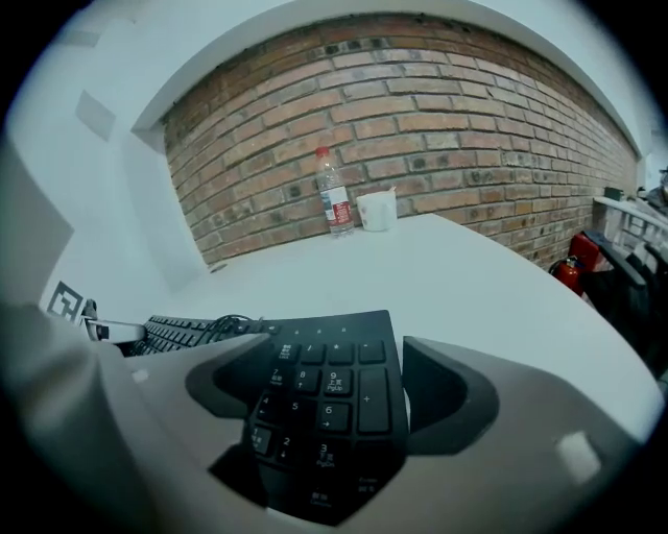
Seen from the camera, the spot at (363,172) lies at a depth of 0.394 m.
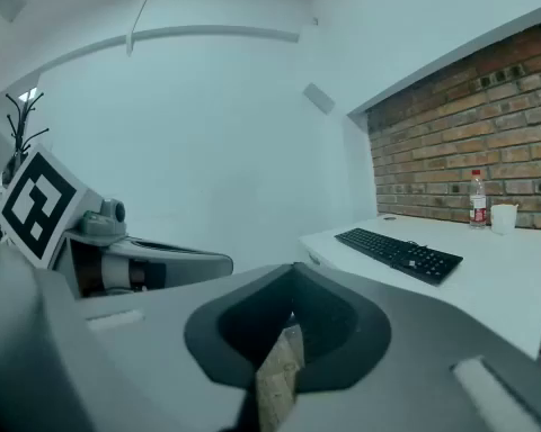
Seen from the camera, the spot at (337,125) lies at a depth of 0.893 m.
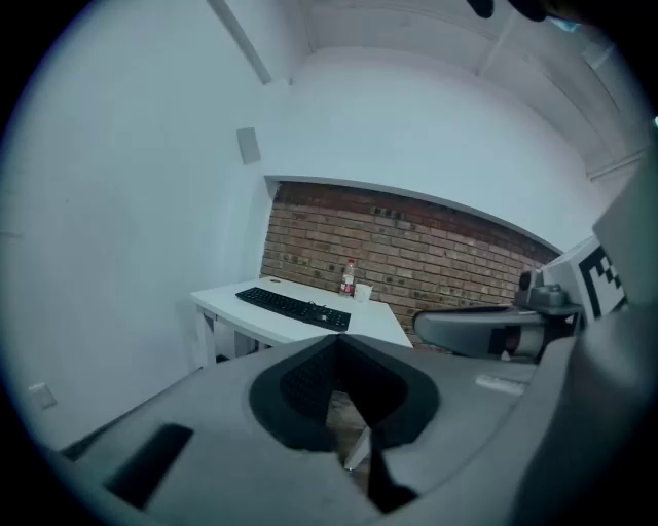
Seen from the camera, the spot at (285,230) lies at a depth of 1.016 m.
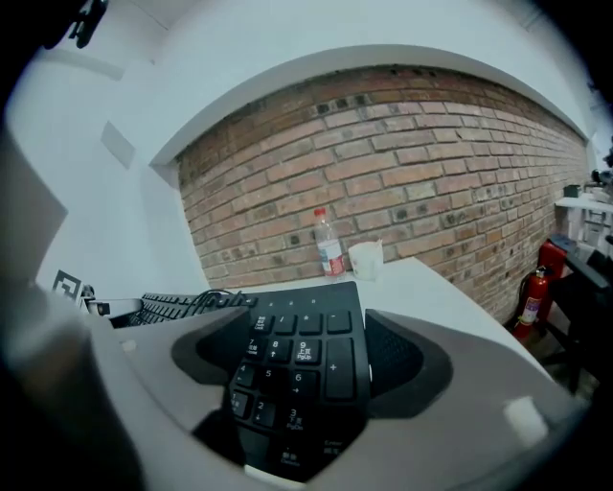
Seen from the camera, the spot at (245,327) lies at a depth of 0.079 m.
